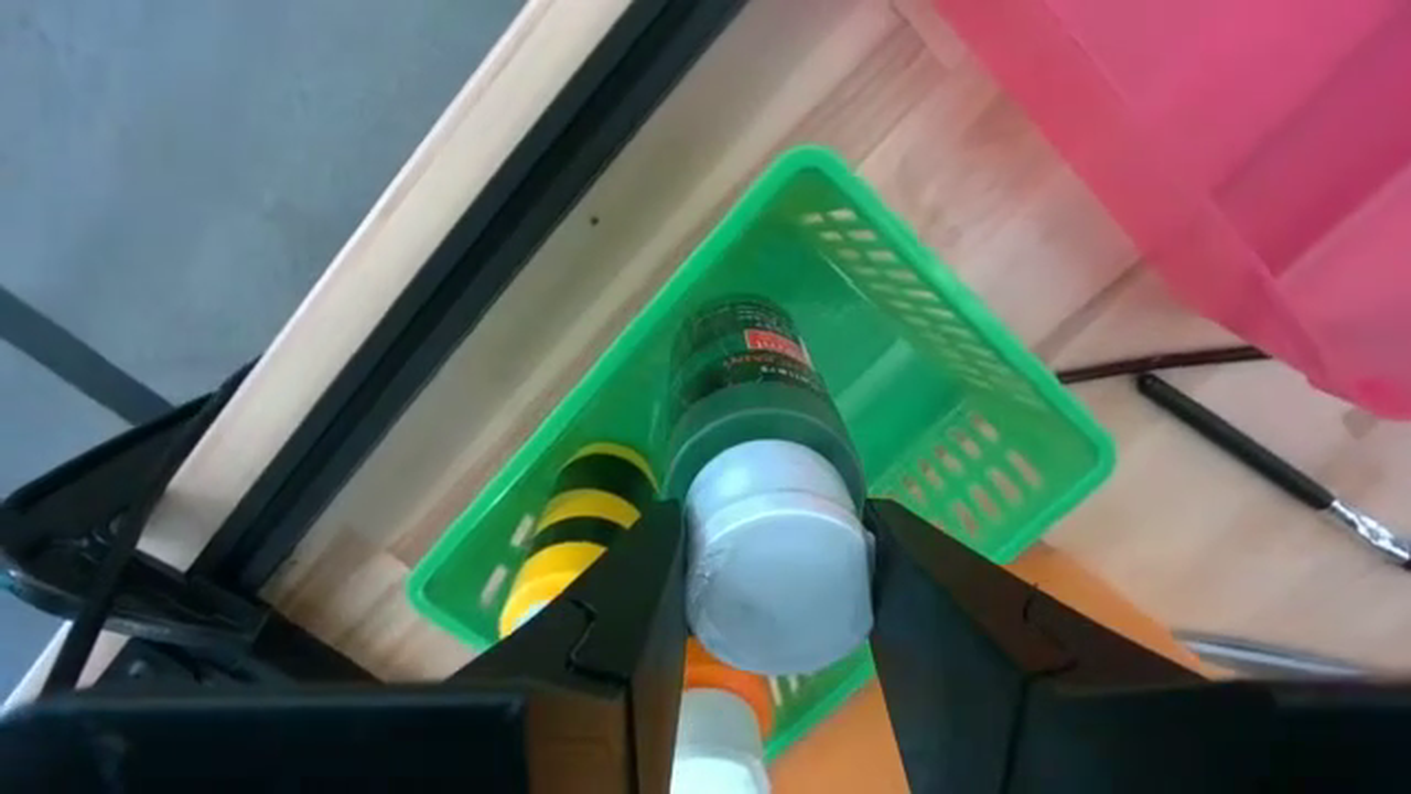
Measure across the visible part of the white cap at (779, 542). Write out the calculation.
Physical span ≈ 3.2 cm
Edges: (779, 442), (779, 673)
Span in the image = 673 − 442 = 231 px
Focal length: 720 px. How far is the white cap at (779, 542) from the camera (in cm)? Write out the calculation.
Depth = focal length × physical span / span in the image = 720 × 3.2 / 231 = 10.0 cm
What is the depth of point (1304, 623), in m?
0.262
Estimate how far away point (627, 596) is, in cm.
7.3
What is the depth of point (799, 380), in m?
0.125
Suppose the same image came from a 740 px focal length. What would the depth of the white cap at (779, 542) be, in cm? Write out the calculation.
Depth = focal length × physical span / span in the image = 740 × 3.2 / 231 = 10.3 cm
